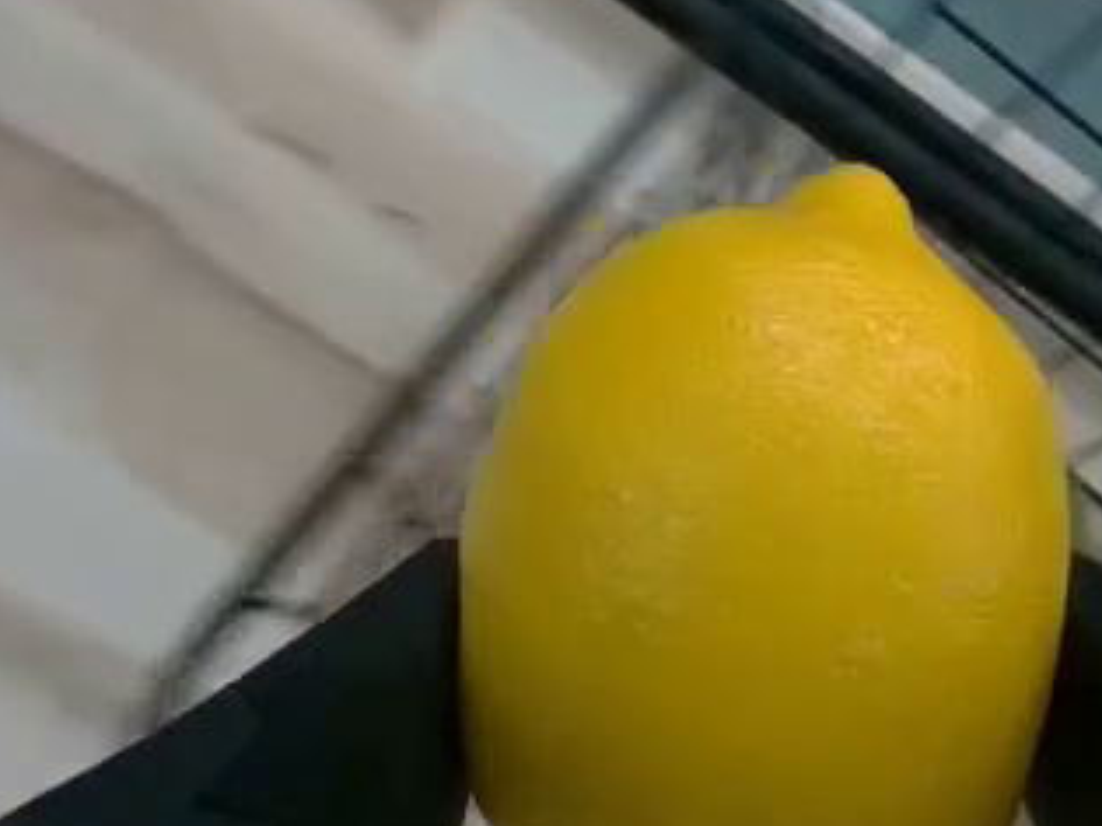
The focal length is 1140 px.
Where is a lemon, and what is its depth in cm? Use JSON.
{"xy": [767, 530], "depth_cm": 7.9}
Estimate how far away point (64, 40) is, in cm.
30.2
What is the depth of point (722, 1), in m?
0.319
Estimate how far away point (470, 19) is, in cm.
32.3
